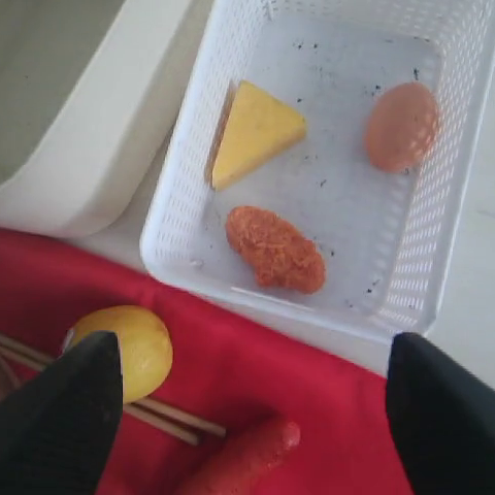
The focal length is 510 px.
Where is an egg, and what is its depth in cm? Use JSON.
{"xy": [402, 124], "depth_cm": 30.1}
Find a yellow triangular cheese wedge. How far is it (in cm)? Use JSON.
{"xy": [262, 126], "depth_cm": 31.1}
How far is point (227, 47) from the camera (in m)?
0.295
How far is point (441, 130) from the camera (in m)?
0.299
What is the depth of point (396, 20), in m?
0.332
